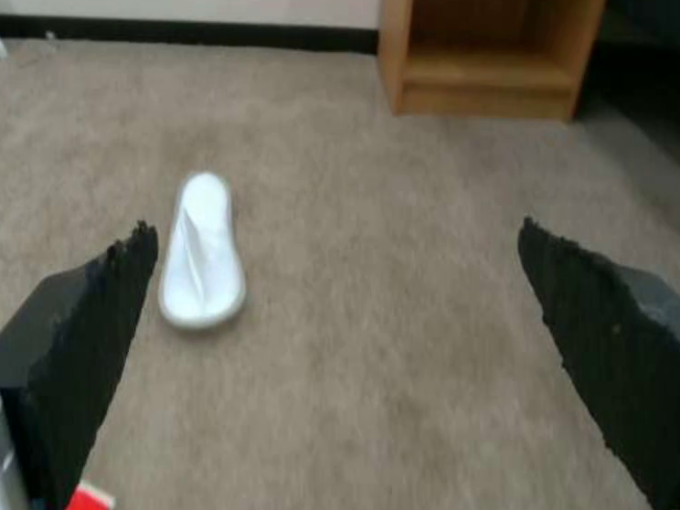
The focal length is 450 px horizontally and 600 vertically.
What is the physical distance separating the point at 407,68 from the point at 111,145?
624 mm

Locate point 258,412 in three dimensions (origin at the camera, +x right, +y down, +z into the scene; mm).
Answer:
(-89, 128, 481)

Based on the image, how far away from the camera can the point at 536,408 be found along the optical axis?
0.520 meters

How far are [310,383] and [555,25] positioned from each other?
0.911 meters

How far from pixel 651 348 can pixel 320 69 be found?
1122 millimetres

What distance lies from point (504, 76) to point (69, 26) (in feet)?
3.683

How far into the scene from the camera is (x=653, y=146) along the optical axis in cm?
96.8

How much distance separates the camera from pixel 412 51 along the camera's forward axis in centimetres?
105.0

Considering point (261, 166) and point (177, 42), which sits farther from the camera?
point (177, 42)

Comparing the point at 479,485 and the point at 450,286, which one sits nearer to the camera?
the point at 479,485

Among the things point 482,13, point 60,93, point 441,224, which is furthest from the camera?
point 482,13

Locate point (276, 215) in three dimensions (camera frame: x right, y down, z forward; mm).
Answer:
(-104, -49, 718)

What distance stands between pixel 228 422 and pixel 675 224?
0.766 meters

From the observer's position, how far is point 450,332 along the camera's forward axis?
1.918 feet

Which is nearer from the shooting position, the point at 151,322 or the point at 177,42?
the point at 151,322

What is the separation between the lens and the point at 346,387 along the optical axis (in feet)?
1.691

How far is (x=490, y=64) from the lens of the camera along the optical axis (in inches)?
40.38

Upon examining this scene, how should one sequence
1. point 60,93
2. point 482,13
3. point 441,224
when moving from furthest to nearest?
point 482,13 > point 60,93 > point 441,224

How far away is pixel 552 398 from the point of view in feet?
1.742

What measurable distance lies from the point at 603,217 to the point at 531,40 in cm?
53.4

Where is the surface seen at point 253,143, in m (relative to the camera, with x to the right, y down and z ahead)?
(-0.171, -0.164, 0.866)

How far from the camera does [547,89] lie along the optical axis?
3.269 feet

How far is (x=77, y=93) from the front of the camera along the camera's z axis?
96.5 centimetres
